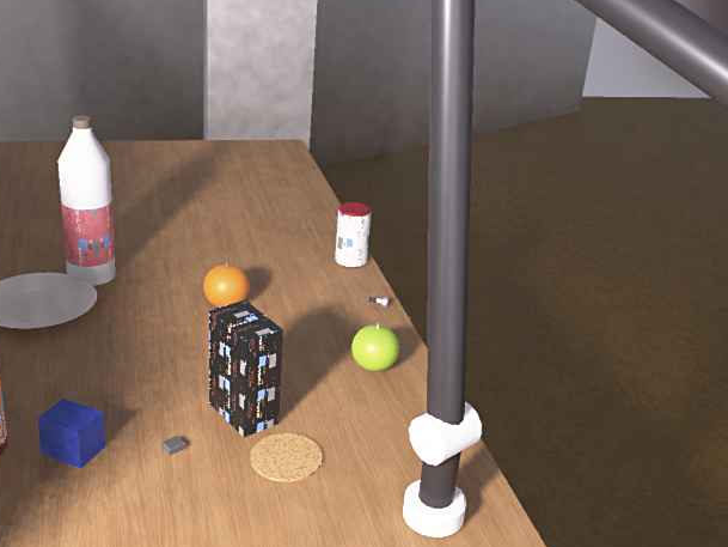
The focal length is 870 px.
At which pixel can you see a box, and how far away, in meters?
(245, 366), 1.226 meters

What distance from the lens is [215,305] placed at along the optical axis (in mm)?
1602

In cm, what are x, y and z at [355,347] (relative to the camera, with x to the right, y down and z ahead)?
(-1.4, 12.2, 144.0)

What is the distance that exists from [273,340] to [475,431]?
32.2 centimetres

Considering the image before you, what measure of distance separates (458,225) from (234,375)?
448 mm

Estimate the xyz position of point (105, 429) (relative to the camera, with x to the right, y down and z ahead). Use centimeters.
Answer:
(-37.3, 22.5, 127.7)

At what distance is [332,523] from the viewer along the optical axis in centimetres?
114.0

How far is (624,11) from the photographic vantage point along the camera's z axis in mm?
747

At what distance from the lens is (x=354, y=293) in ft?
5.58

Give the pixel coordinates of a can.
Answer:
(353, 235)

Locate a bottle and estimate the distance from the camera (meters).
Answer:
(86,206), 1.576 meters

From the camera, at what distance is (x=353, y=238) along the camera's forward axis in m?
1.76

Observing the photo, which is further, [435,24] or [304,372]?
[304,372]

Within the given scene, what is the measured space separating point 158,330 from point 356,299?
379 millimetres

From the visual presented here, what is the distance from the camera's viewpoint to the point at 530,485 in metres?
2.53

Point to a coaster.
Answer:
(286,457)

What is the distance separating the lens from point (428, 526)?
1.12 metres

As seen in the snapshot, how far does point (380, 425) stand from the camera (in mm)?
1333

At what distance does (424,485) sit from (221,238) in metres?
0.91
